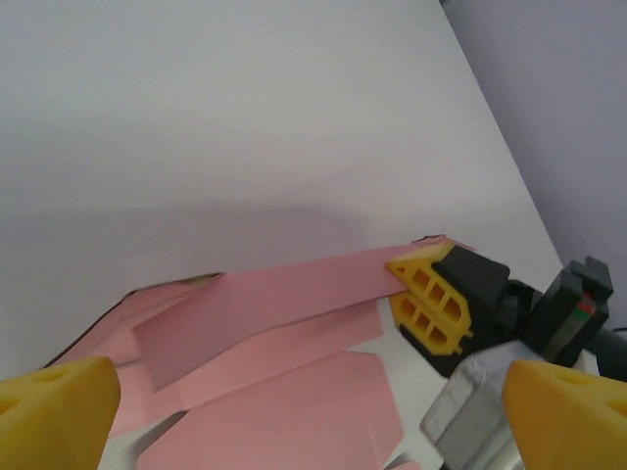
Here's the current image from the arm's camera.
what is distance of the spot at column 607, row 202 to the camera Its depth is about 59.6 cm.
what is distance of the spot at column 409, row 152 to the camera Its depth is about 50.3 cm.
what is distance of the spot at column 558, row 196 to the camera Its depth is about 64.7 cm.
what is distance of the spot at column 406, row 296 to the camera Its depth is about 22.7 cm.
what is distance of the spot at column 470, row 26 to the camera Its depth is about 71.4 cm.
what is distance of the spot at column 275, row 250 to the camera Its depth is about 33.4 cm.
